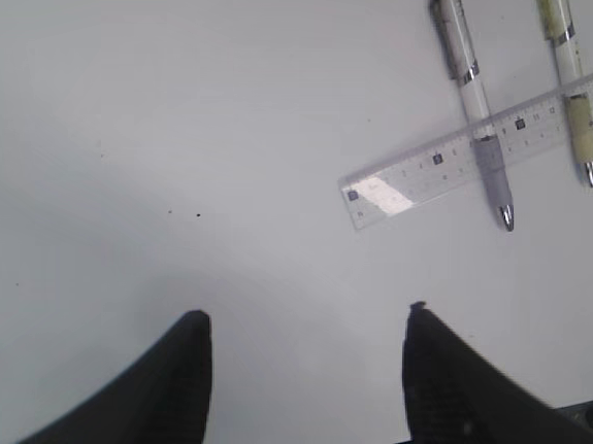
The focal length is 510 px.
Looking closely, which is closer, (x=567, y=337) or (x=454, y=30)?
(x=454, y=30)

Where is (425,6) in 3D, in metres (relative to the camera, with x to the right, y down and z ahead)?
(0.064, -0.106, 0.249)

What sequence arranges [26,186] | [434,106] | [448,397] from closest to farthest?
[448,397], [26,186], [434,106]

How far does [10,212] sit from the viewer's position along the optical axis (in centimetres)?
20.4

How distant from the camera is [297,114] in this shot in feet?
0.768

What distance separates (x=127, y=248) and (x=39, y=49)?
8.7 centimetres

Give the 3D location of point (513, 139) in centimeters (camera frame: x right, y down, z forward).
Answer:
(11.4, -4.3, 26.7)

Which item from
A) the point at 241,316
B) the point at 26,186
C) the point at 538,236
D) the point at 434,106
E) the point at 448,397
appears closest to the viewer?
the point at 448,397

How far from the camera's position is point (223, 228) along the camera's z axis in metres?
0.228

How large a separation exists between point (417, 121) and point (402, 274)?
7.7 cm

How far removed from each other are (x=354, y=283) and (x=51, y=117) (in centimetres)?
15.2

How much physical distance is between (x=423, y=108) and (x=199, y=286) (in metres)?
0.139

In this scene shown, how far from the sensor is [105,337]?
0.713 ft

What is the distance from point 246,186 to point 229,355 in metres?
0.077

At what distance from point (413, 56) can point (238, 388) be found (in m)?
0.180

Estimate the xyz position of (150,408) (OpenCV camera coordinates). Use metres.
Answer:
(-0.022, 0.028, 0.078)

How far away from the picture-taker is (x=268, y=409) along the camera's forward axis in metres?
0.240

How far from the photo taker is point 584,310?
0.949 ft

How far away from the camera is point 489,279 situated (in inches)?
10.63

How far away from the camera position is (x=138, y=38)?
212 millimetres

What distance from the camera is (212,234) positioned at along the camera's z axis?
227 millimetres

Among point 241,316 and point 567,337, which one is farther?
point 567,337

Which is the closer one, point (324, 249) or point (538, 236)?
point (324, 249)
